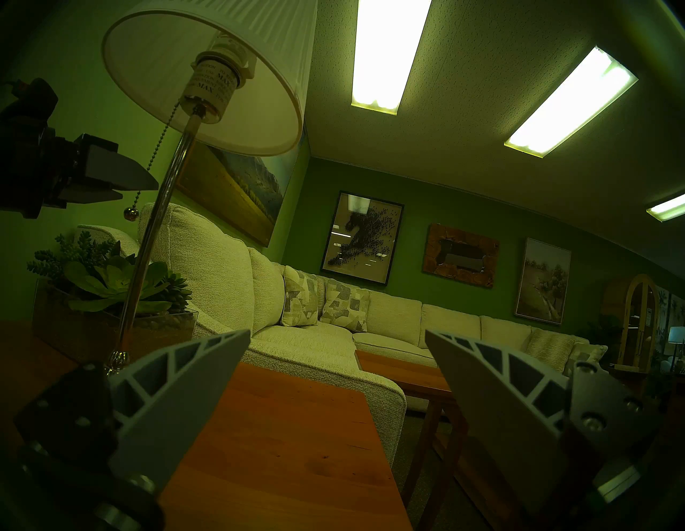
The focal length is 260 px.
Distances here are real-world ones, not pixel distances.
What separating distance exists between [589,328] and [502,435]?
3992mm

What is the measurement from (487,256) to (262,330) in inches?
99.10

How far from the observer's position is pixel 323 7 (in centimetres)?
136.8

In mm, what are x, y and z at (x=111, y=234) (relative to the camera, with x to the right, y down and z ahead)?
(-585, -70, 594)

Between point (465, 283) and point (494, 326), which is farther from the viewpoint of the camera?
point (465, 283)

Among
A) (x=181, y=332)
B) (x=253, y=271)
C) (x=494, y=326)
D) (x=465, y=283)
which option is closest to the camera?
(x=181, y=332)

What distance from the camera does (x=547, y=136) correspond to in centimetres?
169.9

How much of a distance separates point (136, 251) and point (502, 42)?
2.117m

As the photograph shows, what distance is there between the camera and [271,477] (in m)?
0.215

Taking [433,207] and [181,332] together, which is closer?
[181,332]

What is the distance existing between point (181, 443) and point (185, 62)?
37.1cm

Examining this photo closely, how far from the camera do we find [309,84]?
203.1cm

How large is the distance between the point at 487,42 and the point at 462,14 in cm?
24.6

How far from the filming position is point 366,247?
281.0cm

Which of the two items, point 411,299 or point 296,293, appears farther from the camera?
point 411,299

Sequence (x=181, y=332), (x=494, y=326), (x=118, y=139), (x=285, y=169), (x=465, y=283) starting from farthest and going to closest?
(x=465, y=283) > (x=494, y=326) > (x=285, y=169) > (x=118, y=139) > (x=181, y=332)

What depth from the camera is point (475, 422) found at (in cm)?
7.9

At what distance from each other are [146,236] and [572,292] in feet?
12.676

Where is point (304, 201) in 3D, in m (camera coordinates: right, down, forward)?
(-0.390, -0.671, 2.919)

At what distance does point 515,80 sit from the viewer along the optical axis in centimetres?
149.7

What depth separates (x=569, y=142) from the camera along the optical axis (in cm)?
179.1

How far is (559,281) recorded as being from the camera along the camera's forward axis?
2.690 metres

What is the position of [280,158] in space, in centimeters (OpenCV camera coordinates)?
(-43.7, -77.8, 192.1)
